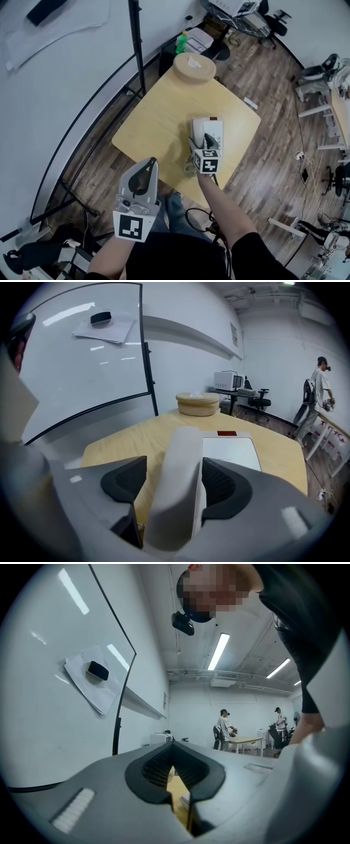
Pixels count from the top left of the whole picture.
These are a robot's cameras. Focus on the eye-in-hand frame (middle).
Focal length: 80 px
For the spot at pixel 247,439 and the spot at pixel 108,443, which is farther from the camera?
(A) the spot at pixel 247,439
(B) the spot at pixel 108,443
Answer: B
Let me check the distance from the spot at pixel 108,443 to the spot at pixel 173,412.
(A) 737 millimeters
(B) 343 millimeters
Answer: B
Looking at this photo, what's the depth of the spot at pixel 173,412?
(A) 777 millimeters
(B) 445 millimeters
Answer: B
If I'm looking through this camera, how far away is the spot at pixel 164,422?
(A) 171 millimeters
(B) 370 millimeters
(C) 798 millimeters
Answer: B
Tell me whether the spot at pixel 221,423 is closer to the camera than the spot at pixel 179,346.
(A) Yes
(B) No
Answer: A
